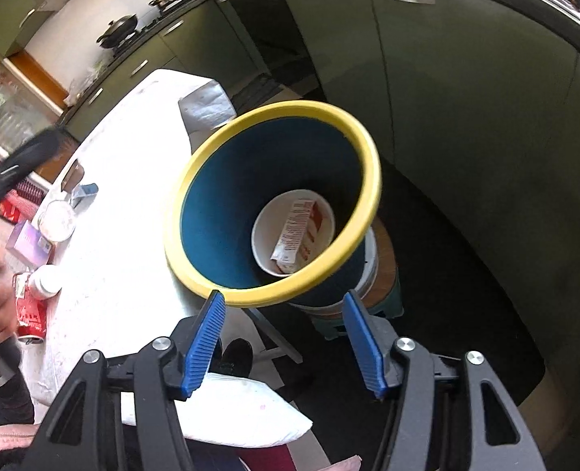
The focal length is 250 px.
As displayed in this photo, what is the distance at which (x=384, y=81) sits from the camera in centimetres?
51.4

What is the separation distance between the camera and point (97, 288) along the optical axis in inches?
7.82

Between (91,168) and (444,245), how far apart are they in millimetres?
984

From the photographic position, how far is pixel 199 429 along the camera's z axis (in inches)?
5.99

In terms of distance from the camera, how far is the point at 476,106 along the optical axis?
30.9cm

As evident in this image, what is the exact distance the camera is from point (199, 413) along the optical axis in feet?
0.540

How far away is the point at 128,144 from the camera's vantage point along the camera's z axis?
0.303 m

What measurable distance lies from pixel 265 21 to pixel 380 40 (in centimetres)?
66.5

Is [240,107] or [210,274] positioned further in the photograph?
[240,107]

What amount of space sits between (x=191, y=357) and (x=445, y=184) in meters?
0.718

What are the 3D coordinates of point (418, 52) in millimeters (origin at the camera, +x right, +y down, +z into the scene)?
(254, -353, 339)

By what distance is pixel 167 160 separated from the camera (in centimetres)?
29.3

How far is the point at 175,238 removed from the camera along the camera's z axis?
24.6 cm

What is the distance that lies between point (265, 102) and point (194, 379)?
1.525 meters

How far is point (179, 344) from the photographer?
0.077 m

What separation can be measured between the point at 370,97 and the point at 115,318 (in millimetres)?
782

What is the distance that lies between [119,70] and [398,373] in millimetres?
1755

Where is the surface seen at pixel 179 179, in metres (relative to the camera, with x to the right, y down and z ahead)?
(-0.135, -0.068, 0.278)

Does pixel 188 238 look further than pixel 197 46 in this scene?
No

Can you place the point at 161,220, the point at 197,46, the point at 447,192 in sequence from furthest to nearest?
1. the point at 197,46
2. the point at 447,192
3. the point at 161,220

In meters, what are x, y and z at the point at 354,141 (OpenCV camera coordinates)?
(0.060, -0.087, 0.216)

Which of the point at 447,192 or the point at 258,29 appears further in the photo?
the point at 258,29

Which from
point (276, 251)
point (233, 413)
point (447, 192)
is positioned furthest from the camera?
point (447, 192)
